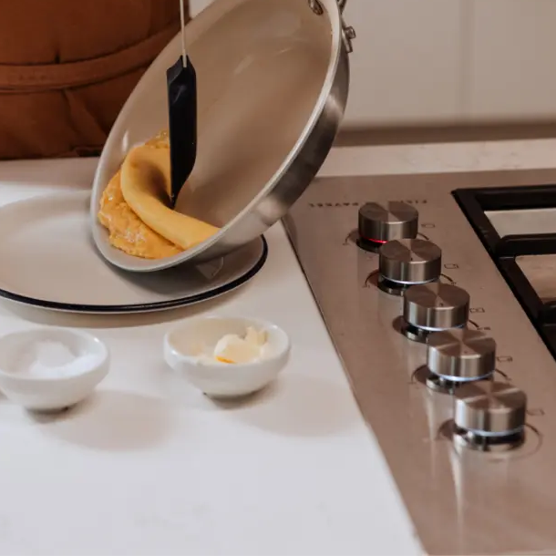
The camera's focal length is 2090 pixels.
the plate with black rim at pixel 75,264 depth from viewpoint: 151.8 centimeters
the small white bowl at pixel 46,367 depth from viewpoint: 136.6 centimeters
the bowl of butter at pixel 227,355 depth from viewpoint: 134.6 centimeters
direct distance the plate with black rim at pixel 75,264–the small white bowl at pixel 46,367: 16.4 centimeters
